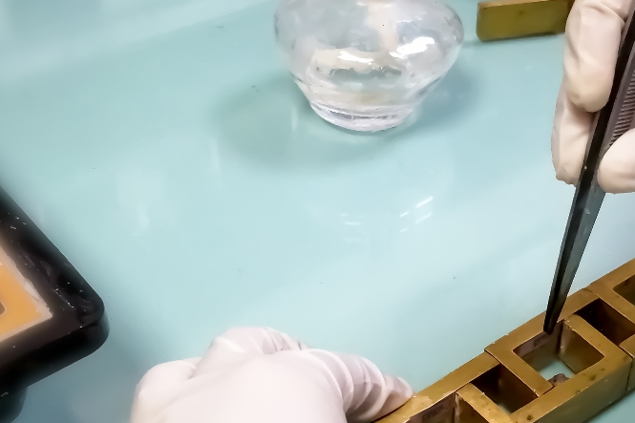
* **the glass lamp base at x=362, y=117 actual length:** 1.6 inches.
* **3D dist the glass bottle in background at x=367, y=31 to the metal tweezers at x=633, y=54:** 6.6 inches.
* **lens-to-glass lamp base at x=362, y=117 distance:** 19.7 inches.
